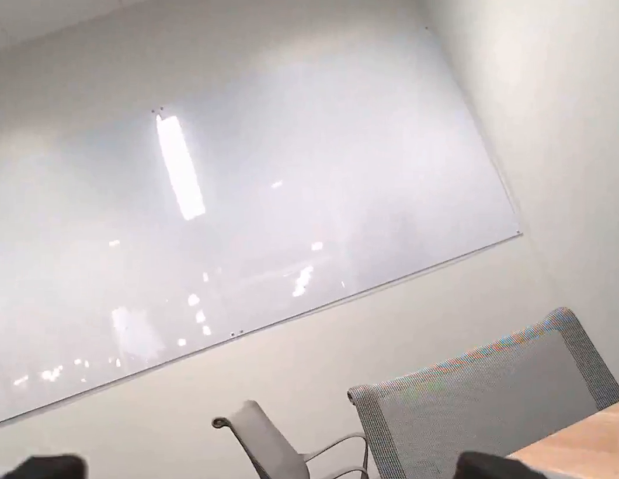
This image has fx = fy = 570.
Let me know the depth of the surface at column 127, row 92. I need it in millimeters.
Roughly 2891 mm
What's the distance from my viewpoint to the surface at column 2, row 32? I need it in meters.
Roughly 2.746 m
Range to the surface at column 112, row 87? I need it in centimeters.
Roughly 289.1 cm
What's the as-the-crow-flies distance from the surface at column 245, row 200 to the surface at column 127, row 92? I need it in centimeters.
Roughly 83.8 cm
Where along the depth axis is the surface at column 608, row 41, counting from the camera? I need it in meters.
Roughly 1.967 m
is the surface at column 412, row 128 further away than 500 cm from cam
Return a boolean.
False
